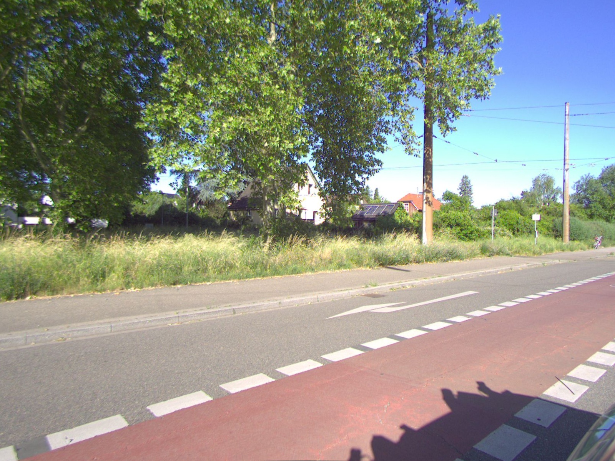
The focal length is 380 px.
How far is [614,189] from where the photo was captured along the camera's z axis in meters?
50.4

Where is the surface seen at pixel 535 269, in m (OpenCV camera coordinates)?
(8.60, 1.40, 14.40)

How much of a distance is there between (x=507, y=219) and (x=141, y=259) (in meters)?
31.6

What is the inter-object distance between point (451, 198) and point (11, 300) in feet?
218

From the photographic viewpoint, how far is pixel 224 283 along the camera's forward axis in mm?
8927

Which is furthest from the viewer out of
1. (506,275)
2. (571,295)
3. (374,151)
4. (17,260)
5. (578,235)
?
(578,235)

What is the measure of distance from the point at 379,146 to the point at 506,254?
948 centimetres

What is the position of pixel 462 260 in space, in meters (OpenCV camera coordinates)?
(6.46, 1.19, 15.91)

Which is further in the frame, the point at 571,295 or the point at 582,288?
the point at 582,288

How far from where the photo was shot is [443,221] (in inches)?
1063

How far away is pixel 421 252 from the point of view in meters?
14.6

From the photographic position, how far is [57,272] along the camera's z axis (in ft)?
25.1

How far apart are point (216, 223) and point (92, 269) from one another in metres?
35.8

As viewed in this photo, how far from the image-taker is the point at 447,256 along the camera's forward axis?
51.2 ft

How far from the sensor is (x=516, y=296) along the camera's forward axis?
8551mm

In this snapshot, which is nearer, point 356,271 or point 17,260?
point 17,260

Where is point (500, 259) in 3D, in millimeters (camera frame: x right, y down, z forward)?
(8568, 1224, 16922)

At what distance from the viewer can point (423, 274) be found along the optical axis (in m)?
11.6

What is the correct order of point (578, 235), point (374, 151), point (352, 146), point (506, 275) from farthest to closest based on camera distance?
point (578, 235) > point (352, 146) > point (374, 151) > point (506, 275)

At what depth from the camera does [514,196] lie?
39.0m

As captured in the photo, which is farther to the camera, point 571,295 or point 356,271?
point 356,271

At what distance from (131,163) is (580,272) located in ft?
74.9

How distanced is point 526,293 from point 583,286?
2.62 meters
